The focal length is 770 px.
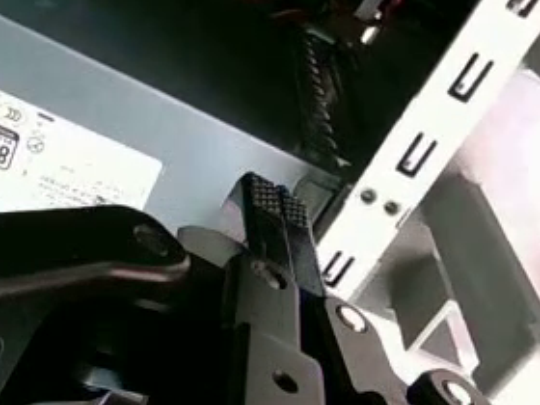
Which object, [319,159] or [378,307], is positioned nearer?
[319,159]

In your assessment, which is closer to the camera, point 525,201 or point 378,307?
point 525,201

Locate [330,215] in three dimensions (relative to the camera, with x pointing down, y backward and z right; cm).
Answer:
(0.4, -20.6, 1.6)

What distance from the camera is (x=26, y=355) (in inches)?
4.01

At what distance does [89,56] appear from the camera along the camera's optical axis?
19.6 centimetres

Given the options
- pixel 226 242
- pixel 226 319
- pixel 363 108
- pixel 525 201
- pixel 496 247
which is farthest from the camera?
pixel 525 201

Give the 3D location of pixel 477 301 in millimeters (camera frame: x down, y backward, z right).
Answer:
(40, -308, 82)

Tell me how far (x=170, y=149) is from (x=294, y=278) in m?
0.083

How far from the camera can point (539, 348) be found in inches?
10.20

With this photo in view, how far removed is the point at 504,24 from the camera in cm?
17.8

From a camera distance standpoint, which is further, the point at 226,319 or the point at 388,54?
the point at 388,54

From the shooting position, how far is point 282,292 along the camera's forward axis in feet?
0.402

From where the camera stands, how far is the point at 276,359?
0.321ft

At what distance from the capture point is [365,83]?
28.0 centimetres

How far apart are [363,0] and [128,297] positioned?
11.0 centimetres

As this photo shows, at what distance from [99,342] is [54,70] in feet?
0.354

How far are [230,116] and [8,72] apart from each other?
59 millimetres

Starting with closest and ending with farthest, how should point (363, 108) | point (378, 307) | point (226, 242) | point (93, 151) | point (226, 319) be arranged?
point (226, 319) < point (226, 242) < point (93, 151) < point (363, 108) < point (378, 307)

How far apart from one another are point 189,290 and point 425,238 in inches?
11.55

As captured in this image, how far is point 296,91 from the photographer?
0.260 m

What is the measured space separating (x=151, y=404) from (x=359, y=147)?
0.469 ft

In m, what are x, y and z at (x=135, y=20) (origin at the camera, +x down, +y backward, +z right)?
(-0.055, -0.239, -0.041)

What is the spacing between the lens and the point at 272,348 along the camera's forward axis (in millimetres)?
100
